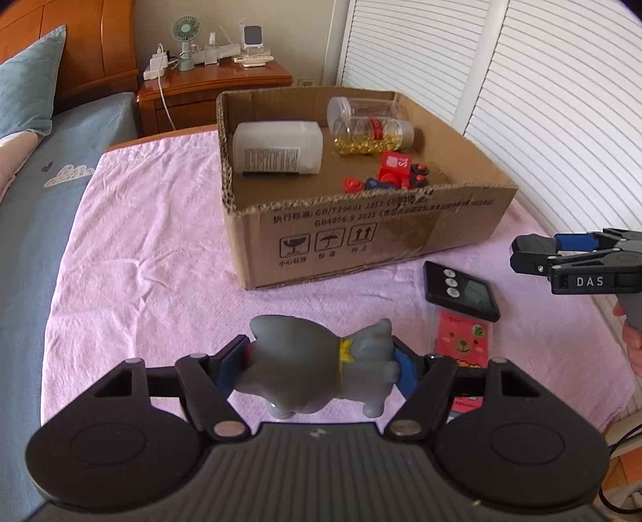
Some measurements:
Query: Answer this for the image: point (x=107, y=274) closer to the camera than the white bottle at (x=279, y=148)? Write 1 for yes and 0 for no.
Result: 1
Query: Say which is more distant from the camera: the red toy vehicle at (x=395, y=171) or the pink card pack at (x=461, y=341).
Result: The red toy vehicle.
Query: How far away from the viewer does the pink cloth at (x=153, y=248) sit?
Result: About 229 mm.
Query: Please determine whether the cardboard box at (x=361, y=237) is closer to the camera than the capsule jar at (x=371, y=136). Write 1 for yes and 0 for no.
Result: 1
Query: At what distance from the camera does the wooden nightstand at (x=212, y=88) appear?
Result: About 707 mm.
